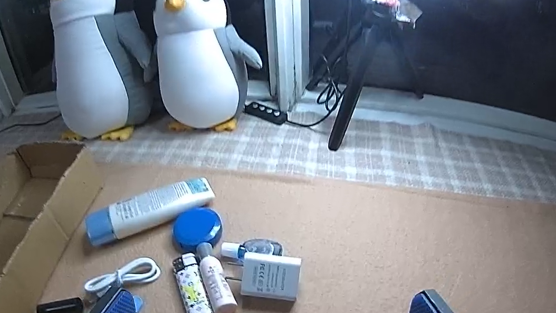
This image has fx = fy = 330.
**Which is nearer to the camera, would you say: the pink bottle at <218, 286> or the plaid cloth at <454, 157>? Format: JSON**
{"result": "pink bottle"}

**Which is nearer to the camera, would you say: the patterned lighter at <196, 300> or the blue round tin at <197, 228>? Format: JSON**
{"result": "patterned lighter"}

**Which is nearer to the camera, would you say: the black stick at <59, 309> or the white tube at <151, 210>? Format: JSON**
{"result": "black stick"}

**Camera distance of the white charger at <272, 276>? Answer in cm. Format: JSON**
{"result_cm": 25.9}

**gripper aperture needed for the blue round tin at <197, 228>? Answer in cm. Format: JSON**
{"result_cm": 5.3}

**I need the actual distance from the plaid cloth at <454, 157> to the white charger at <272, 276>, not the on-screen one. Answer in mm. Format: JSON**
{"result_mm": 310}

